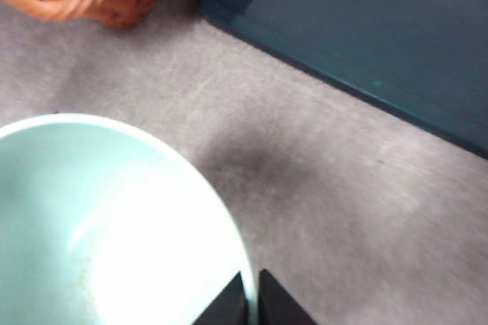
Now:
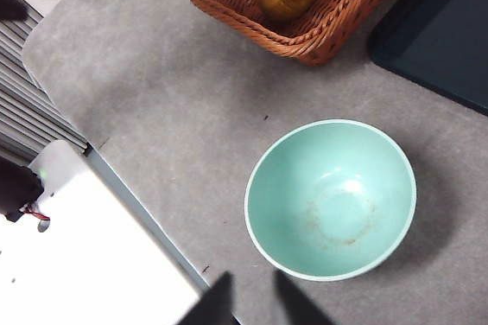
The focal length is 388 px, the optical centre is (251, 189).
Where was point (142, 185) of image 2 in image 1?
out of view
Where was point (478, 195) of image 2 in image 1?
[363, 227]
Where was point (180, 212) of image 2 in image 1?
out of view
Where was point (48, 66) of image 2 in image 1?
out of view
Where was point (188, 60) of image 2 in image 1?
out of view
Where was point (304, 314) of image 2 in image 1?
on the gripper
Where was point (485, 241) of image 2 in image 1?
[379, 298]
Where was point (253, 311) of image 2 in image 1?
out of view
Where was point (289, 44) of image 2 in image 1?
out of view
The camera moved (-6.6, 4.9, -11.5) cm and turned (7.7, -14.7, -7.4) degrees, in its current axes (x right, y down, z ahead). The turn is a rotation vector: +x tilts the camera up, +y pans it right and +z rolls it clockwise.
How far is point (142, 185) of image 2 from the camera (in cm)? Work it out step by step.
Match in image 1: out of view, so can't triangulate
Estimated depth ≈ 42.0 cm
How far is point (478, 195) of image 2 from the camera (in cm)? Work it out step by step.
Match in image 1: (363, 227)
Lens distortion: small
Corrected for the turn = (363, 227) rotated by (-7.7, 14.7, 7.4) degrees = (476, 312)
Parallax in y = 312 - 195 = 117 px
Pixels from centre = 312 - 189 = 123 px
Depth = (focal length * move down - pixels from centre * move ahead) / parallax = (388 * 4.9 - 123 * (-11.5)) / 117 = (1901.2 - (-1414.5)) / 117 = 3315.7 / 117 = 28.3 cm
